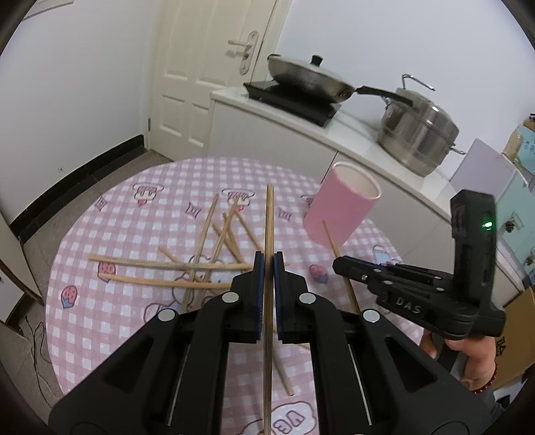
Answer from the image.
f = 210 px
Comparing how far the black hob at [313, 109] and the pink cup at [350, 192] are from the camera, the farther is the black hob.
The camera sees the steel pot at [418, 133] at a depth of 48.1cm.
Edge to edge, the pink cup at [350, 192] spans 7.4cm.
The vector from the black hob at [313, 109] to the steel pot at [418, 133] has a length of 33.8cm.
